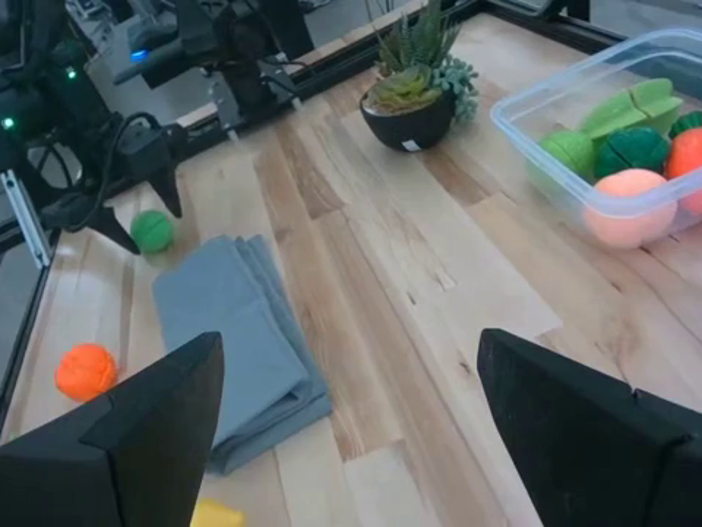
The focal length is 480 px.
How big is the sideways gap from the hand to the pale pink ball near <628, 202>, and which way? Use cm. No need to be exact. Right by 19 centimetres
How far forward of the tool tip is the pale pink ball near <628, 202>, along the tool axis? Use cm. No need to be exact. 19 centimetres
